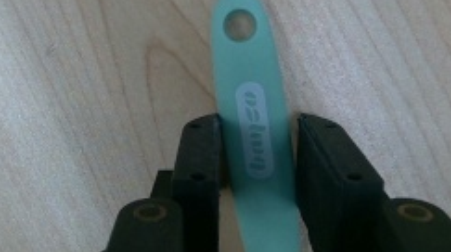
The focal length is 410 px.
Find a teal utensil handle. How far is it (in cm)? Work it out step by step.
Pixel: (242, 58)
Edge pixels: (231, 174), (291, 163)
Size in the image = √((291 - 231)² + (174 - 163)²) = 61 px
Real size ≈ 1.4 cm
Depth = focal length · real size / size in the image = 410 · 1.4 / 61 = 9.4 cm
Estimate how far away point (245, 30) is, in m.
0.10
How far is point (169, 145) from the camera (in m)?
0.11
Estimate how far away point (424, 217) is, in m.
0.07
